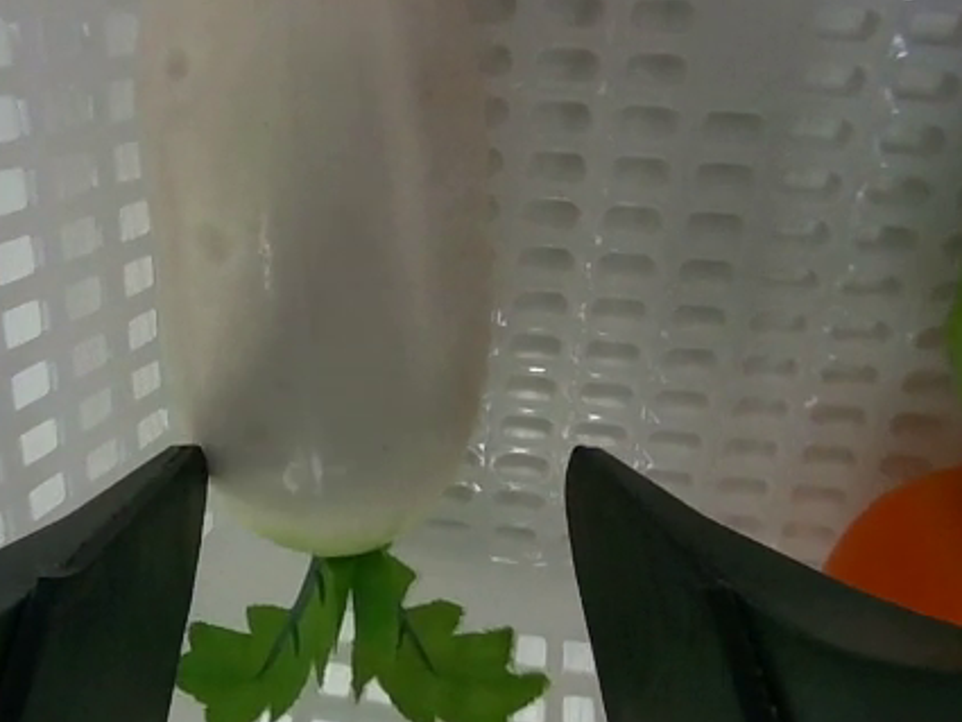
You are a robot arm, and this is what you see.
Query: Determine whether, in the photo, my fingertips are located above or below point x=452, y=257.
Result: The fingertips appear below point x=452, y=257 in the photo.
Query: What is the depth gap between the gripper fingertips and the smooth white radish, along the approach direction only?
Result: The smooth white radish is 2.3 centimetres ahead.
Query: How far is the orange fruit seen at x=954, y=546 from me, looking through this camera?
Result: Close to 14.7 centimetres.
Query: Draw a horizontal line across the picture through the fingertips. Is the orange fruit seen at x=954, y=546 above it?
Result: No.
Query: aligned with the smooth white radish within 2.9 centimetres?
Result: no
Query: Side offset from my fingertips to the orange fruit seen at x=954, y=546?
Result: Estimate: 9.6 centimetres right.
